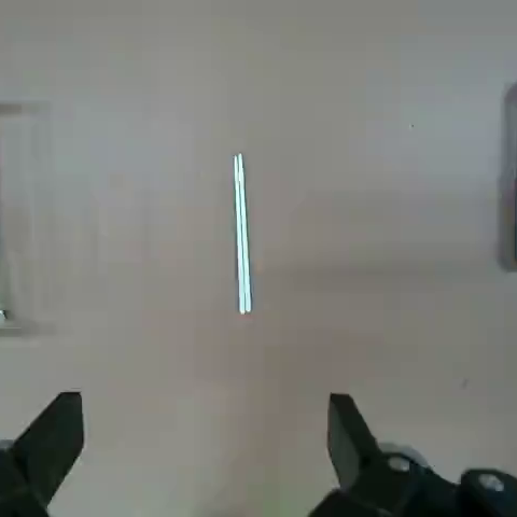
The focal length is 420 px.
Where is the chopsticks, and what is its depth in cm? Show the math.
Position in the image: (240, 234)
Edge pixels: (237, 154), (246, 313)
Size in pixels = √((246 − 237)² + (313 − 154)²) = 159 px
Actual size ≈ 23.1 cm
Depth = focal length × actual size ÷ size in pixels = 420 × 23.1 ÷ 159 = 61.0 cm
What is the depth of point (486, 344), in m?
0.629
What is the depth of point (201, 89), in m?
0.565
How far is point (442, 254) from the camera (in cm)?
60.3
